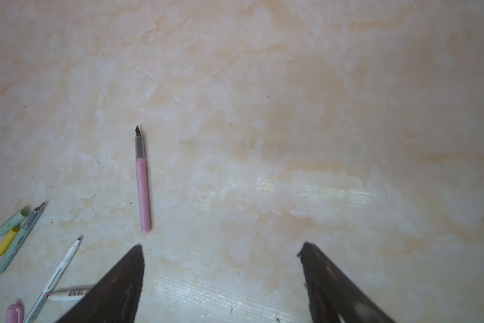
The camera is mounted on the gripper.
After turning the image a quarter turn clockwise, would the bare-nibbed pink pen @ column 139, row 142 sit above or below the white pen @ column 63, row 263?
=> below
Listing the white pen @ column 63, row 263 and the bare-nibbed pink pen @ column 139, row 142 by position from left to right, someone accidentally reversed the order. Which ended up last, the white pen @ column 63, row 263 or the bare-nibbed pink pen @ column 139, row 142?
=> the white pen
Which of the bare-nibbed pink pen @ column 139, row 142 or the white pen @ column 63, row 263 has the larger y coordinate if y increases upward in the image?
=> the bare-nibbed pink pen
